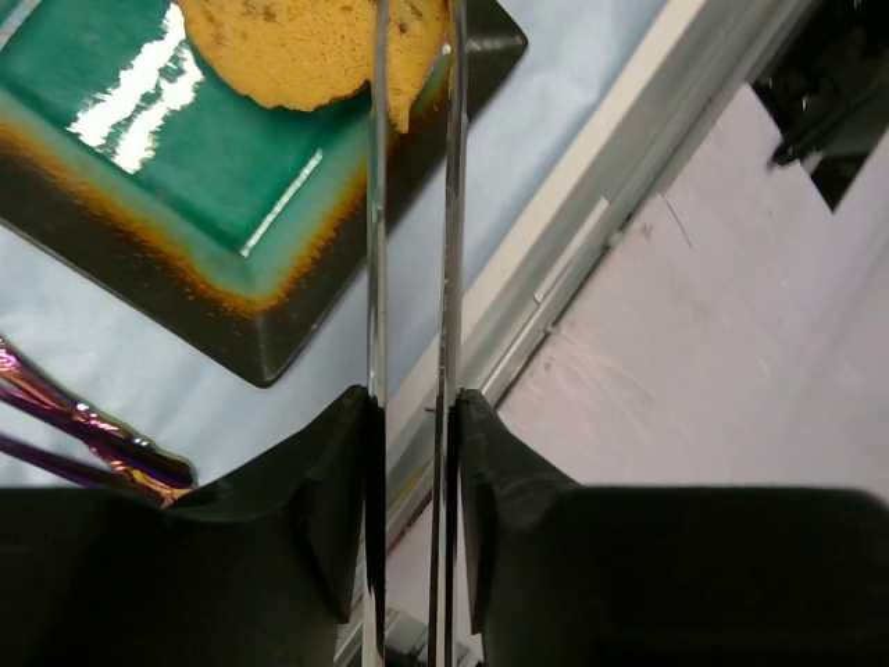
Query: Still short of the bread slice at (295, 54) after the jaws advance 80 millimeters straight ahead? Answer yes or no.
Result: Yes
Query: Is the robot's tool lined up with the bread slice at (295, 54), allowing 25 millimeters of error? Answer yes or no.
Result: No
